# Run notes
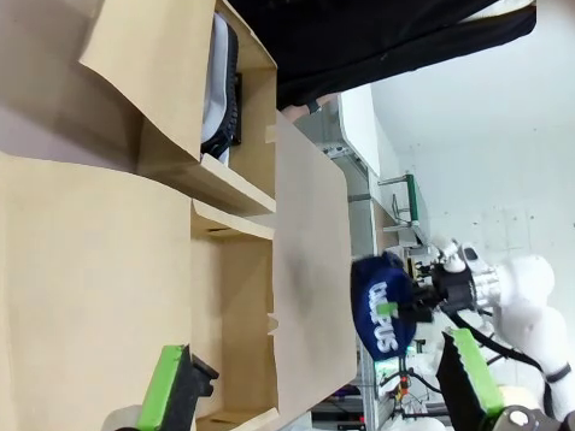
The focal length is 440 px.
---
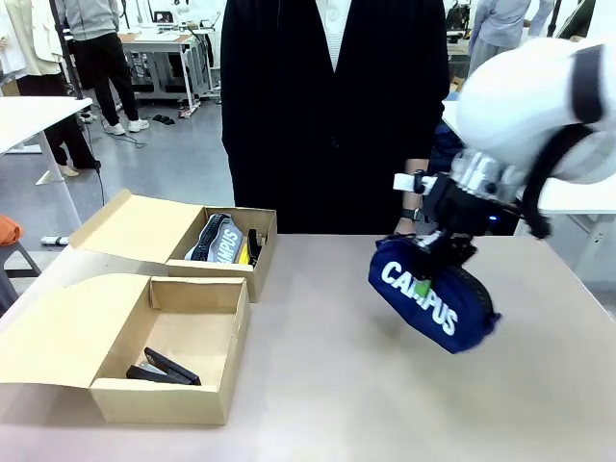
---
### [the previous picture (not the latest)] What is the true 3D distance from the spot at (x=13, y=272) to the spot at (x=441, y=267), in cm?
approximately 70 cm

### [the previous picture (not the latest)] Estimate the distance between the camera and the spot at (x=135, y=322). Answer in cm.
approximately 32 cm

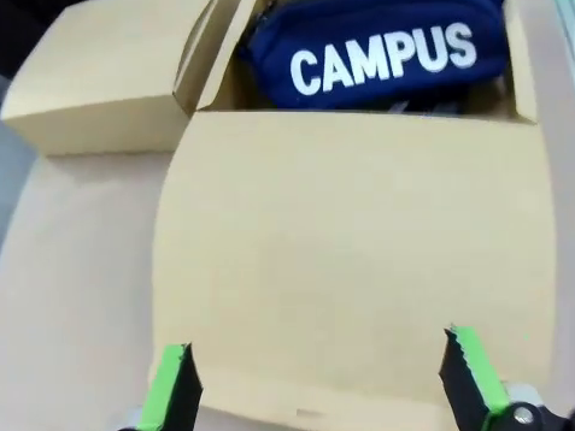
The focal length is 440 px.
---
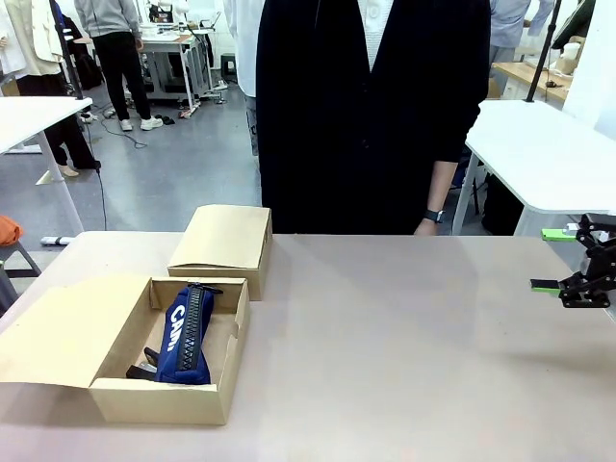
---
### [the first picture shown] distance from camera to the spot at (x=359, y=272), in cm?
approximately 76 cm

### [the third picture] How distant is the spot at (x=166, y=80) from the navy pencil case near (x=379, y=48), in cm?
approximately 17 cm

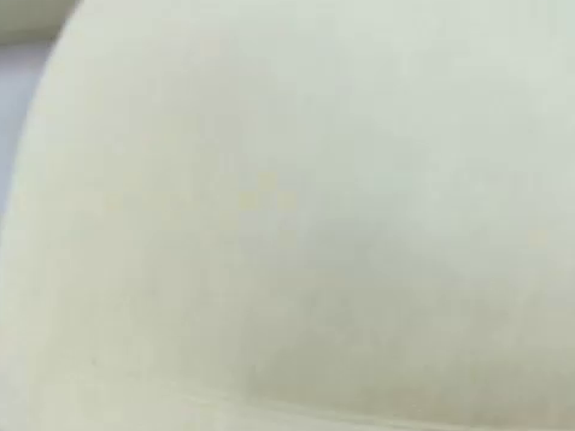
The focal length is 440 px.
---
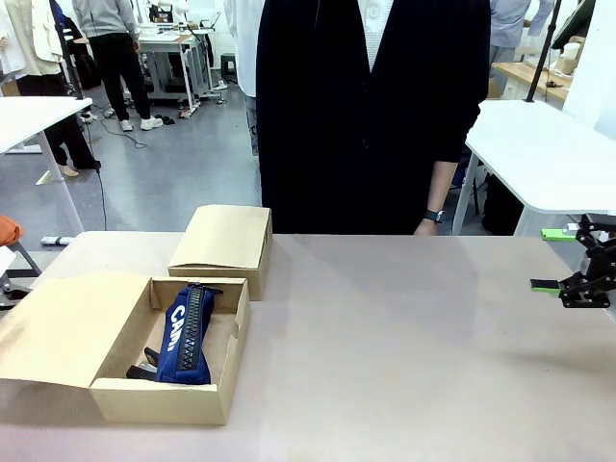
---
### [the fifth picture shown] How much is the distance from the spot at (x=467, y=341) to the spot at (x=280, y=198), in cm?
approximately 6 cm

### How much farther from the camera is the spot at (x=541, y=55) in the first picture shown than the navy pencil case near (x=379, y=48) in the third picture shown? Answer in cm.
222 cm

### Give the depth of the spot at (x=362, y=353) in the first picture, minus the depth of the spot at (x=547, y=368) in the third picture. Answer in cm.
178 cm

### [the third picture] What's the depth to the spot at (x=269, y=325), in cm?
approximately 25 cm

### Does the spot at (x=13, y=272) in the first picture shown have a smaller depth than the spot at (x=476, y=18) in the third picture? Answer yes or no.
yes

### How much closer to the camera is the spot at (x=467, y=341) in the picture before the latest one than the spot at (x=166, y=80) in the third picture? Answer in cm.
25 cm

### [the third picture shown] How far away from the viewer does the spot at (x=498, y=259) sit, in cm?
approximately 22 cm

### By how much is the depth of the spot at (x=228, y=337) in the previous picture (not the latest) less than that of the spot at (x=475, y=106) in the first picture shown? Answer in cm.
307 cm

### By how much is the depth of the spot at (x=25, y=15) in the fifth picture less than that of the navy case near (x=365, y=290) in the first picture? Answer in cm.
52 cm

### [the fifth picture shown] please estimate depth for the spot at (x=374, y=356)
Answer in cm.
approximately 9 cm

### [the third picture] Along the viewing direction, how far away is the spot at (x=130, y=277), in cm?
approximately 38 cm

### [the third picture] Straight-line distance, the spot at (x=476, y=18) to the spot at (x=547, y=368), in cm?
approximately 26 cm

